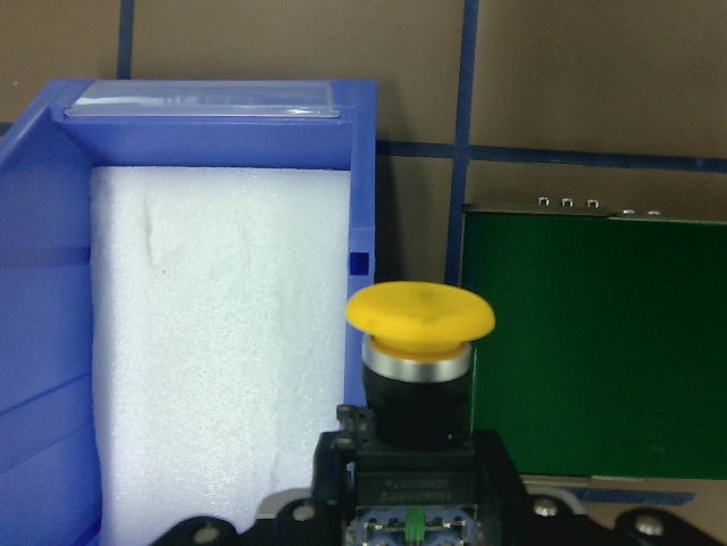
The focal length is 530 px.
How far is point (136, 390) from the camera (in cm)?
34.1
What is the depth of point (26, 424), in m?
0.283
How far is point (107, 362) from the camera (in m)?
0.340
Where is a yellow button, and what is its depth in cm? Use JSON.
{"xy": [412, 319], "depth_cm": 14.0}
